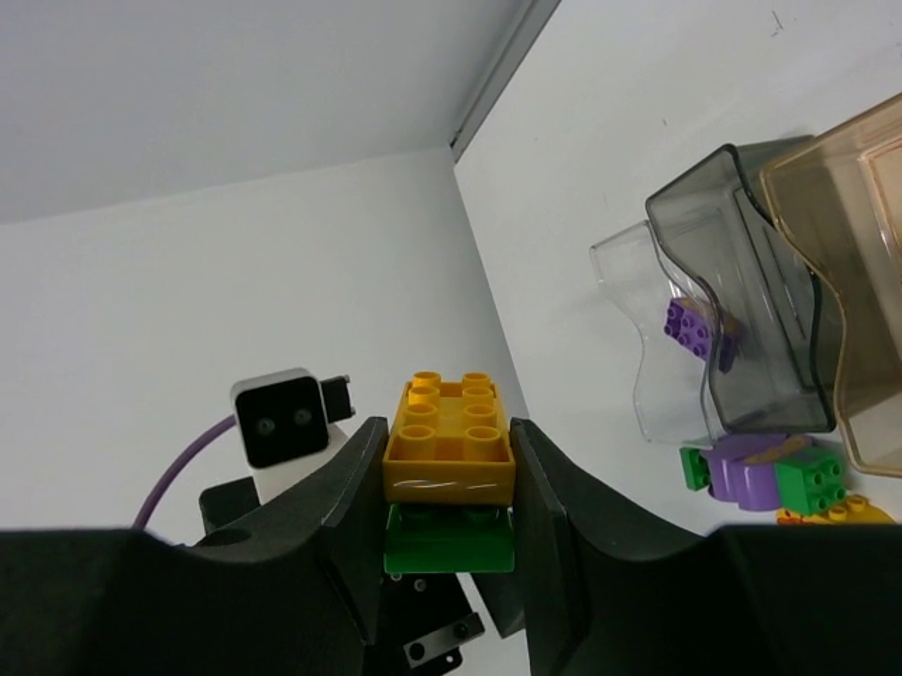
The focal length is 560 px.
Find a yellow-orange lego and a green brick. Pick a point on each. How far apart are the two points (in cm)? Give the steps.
Yellow-orange lego: at (448, 457), depth ≈ 13.2 cm
Green brick: at (430, 538), depth ≈ 12.5 cm
Gap in the image plane ≈ 1.8 cm
Depth gap = 13.2 − 12.5 = 0.7 cm
Straight-line distance = √(gap in the image plane² + depth gap²) = √(1.8² + 0.7²) = 1.9 cm
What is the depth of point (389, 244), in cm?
89.6
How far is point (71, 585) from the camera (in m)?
0.03
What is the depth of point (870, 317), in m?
0.29
